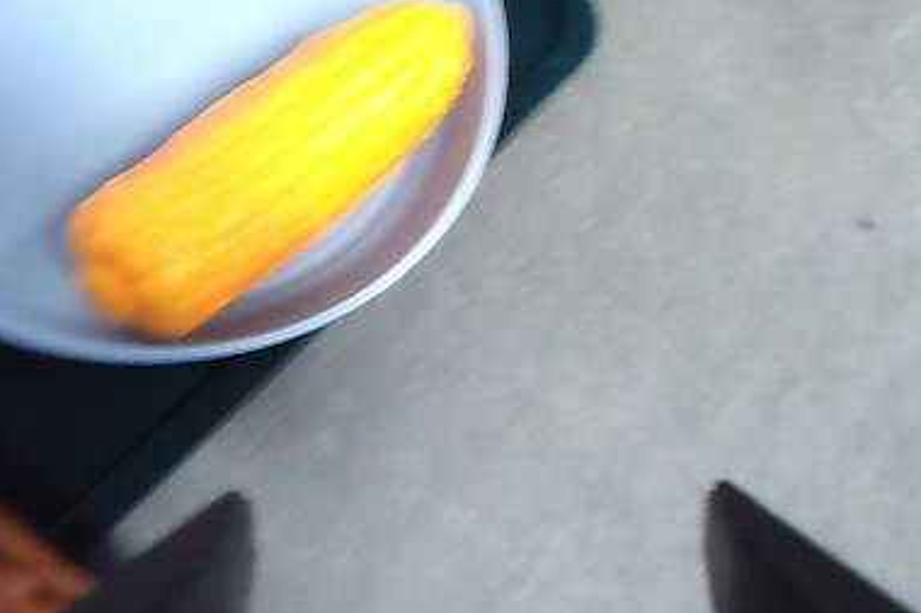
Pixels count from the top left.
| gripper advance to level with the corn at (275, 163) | 0.18m |
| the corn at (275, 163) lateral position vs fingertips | left: 0.06m |
